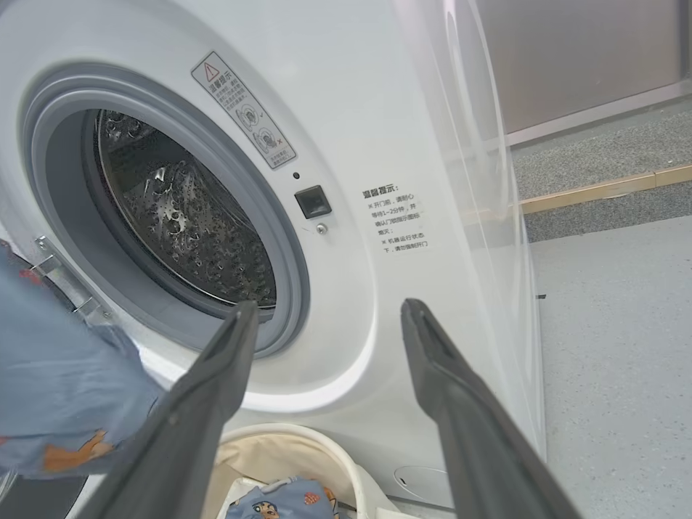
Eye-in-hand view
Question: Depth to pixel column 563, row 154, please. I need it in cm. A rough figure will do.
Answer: 94

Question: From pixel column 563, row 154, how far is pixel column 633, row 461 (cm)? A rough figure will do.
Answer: 74

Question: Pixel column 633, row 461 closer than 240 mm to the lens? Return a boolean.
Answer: False

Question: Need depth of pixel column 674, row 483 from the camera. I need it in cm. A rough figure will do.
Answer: 43

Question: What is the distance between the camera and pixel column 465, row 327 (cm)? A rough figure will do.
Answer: 26

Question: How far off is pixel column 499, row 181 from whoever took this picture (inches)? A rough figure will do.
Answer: 16

